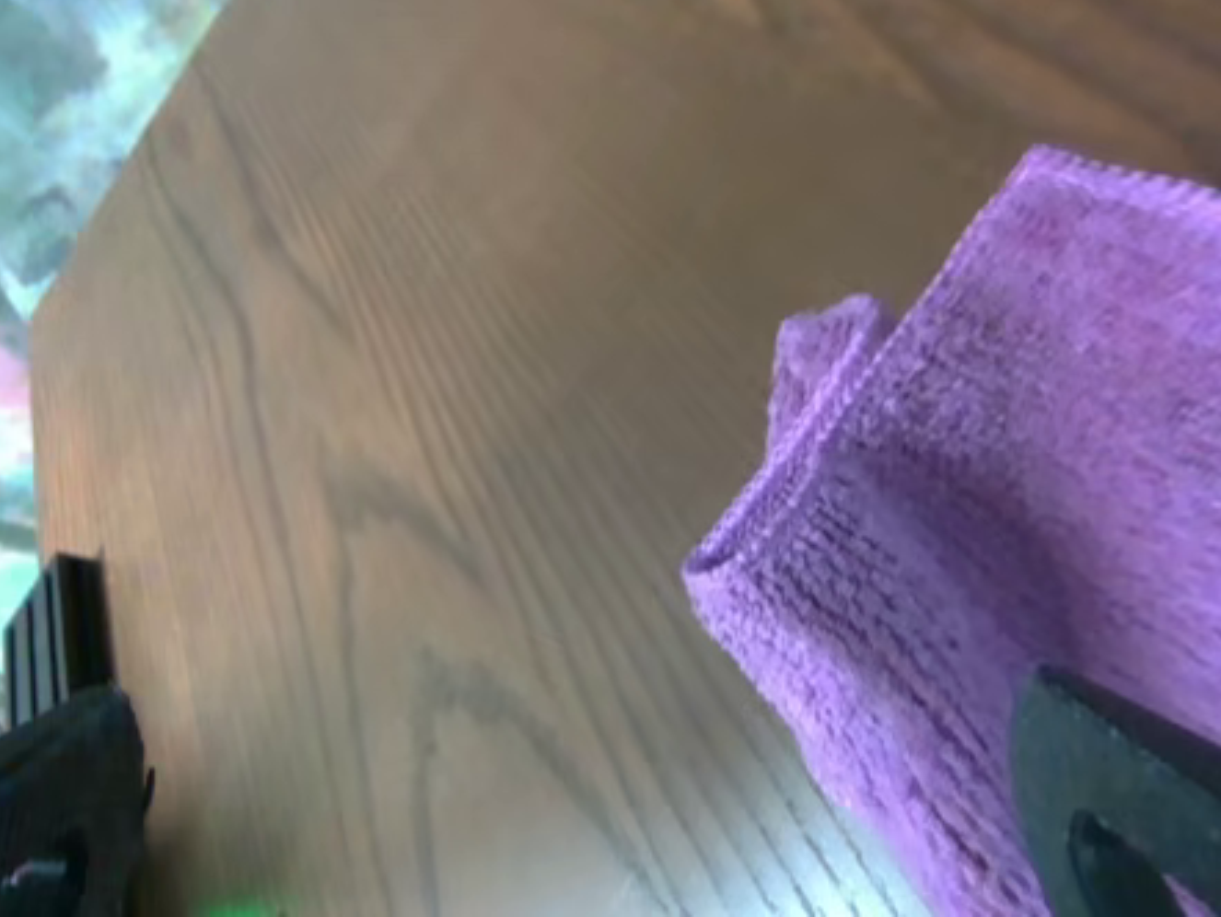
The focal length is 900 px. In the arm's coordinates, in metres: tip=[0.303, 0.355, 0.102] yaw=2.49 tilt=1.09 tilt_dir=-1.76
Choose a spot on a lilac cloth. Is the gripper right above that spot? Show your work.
Lilac cloth: at (1100, 479)
Going straight down, the gripper lands at: (824, 790)
Error right in the picture ~ 0.048 m
Error up in the picture ~ 0.041 m
Picture right, in the arm's axes = (cos(yaw), sin(yaw)) = (cos(2.49), sin(2.49)) = (-0.795, 0.606)
Picture up, in the arm's axes = (-sin(yaw), cos(yaw)) = (-0.606, -0.795)
Move = error right * picture right + error up * picture up = 0.048 * (-0.795, 0.606) + 0.041 * (-0.606, -0.795) = (-0.063, -0.004) m
New position = tip + move = (0.303, 0.355) + (-0.063, -0.004) = (0.240, 0.351) m
Length of the move = sqrt((-0.063)**2 + (-0.004)**2) = 0.063 m
Lined up (within 0.02 m)? 0.063 >= 0.02, so no
